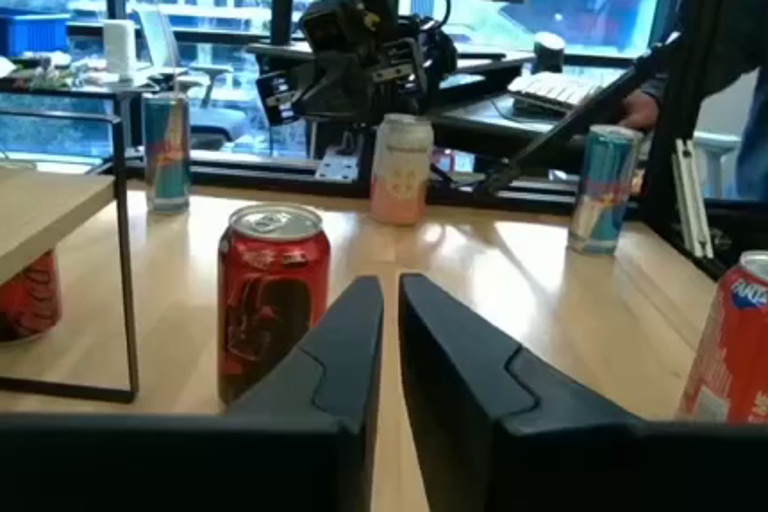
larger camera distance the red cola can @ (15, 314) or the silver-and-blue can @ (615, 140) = The silver-and-blue can
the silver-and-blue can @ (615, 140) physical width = 55 millimeters
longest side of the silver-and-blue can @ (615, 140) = 139 millimeters
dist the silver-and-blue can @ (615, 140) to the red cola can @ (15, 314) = 570 millimeters
